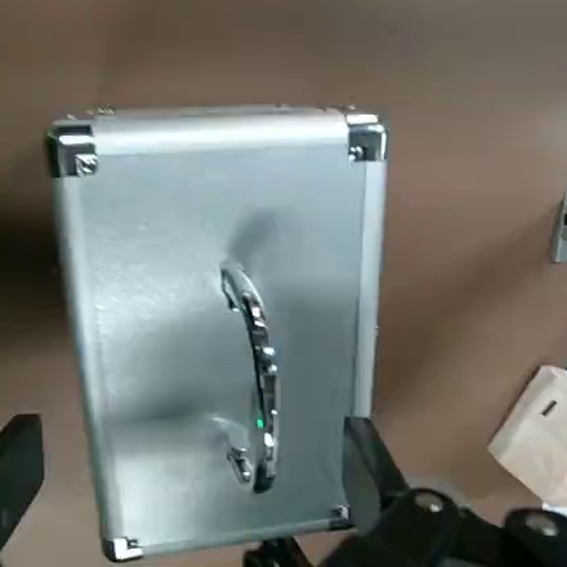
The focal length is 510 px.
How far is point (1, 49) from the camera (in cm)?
33.8
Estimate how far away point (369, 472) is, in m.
0.11
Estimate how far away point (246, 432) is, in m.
0.27
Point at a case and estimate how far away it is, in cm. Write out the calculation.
Location: (219, 230)
Edges: (75, 339), (376, 300)
Span in pixels = √((376 − 75)² + (339 − 300)²) = 304 px
Real span ≈ 15.0 cm
Depth = focal length × real span ÷ span in pixels = 510 × 15.0 ÷ 304 = 25.2 cm
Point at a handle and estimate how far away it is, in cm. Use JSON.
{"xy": [242, 296], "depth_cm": 22.7}
